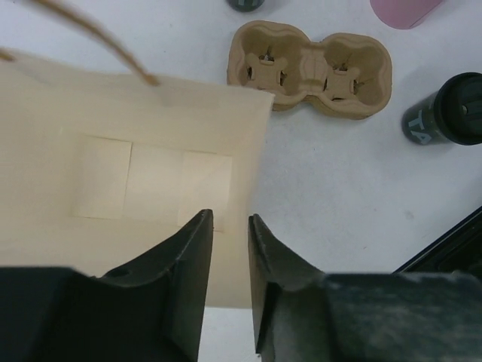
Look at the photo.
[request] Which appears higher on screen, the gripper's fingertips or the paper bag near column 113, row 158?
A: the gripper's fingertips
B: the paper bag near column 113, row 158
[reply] B
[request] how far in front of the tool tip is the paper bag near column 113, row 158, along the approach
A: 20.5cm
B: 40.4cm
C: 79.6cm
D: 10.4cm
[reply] A
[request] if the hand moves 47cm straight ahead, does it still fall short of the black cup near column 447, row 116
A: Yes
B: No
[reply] B
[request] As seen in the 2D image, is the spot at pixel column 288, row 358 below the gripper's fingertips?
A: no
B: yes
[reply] B
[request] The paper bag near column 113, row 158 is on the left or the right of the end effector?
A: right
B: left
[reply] B
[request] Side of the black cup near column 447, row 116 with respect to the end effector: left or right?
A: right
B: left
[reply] A
